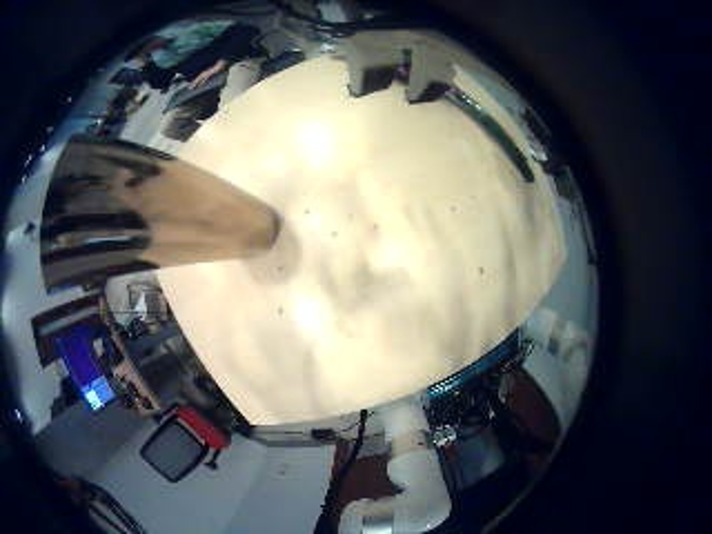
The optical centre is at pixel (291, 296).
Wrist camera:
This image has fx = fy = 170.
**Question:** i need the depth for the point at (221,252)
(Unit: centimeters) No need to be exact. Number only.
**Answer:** 17

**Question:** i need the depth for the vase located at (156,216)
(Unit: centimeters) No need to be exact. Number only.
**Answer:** 8

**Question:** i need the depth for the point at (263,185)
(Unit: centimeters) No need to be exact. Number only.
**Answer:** 25

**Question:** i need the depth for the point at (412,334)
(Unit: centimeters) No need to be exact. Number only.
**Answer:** 24

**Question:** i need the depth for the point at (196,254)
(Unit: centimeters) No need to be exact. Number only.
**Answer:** 14

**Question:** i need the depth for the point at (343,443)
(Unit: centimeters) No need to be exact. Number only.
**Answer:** 126

